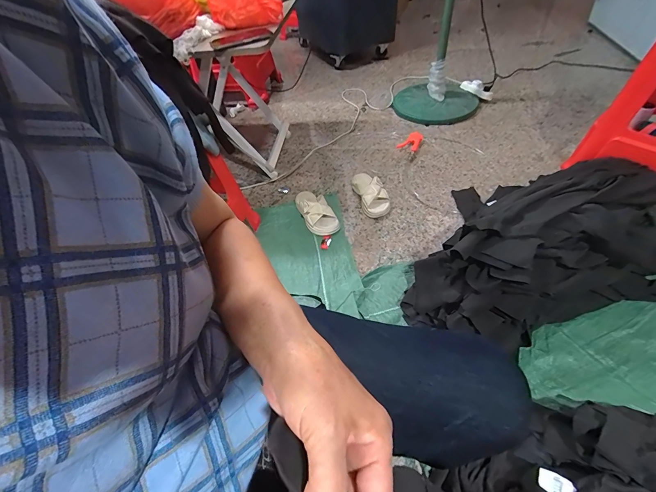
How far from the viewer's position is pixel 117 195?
18.1 cm

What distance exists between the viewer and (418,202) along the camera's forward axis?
3.750 feet

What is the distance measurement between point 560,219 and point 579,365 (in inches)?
13.64

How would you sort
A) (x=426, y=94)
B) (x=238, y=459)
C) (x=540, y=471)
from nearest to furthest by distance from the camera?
(x=238, y=459), (x=540, y=471), (x=426, y=94)

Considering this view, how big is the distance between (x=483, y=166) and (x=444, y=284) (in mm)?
734

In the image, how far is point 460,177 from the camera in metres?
1.208

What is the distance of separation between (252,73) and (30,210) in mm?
1745

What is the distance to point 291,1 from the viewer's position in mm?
1150

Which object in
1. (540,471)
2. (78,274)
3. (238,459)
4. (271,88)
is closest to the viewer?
(78,274)

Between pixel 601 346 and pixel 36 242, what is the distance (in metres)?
1.038

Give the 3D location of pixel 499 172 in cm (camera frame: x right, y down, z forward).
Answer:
(65.7, -28.3, 122.2)

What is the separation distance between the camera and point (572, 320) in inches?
32.05

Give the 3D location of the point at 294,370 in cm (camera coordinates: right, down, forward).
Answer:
(-2.1, 7.9, 20.1)

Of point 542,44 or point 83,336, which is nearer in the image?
point 83,336

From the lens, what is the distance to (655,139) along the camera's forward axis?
98.0cm

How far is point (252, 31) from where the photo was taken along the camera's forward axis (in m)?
0.895

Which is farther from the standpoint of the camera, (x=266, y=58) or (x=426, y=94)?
(x=266, y=58)

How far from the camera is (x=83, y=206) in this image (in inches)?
6.70

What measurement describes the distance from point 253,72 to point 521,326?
1.636m

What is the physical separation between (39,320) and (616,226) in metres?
0.904

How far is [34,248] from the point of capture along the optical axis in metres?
0.151

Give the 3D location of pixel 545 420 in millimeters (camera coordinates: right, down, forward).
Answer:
(431, 348, 632)

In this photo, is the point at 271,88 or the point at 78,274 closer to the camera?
the point at 78,274
